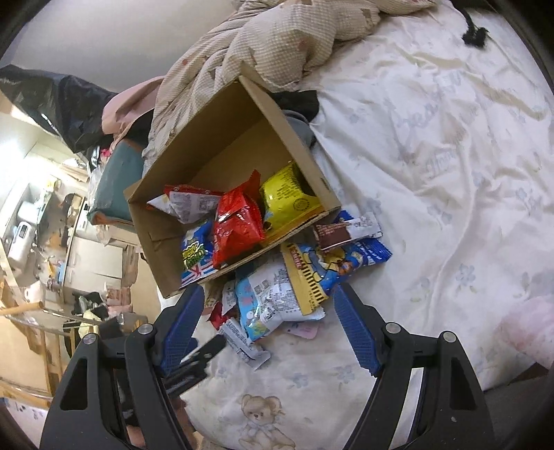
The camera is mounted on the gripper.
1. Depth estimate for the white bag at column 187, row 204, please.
29.5 cm
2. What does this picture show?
It shows a robot gripper's view of colourful packets in and around a box on a light-coloured sheet.
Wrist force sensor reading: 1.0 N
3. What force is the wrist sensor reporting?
The wrist sensor is reporting 1.0 N.
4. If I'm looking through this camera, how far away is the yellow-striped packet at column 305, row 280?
20.2 cm
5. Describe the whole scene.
An open container holding several bright packets sits on a pale sheet, with more packets lying next to it. Dark gripper fingers reach in from the bottom of the view. A cluttered area of the room is visible on the left.
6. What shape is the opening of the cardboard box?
The opening is rectangular.
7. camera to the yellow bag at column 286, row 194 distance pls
22.1 cm
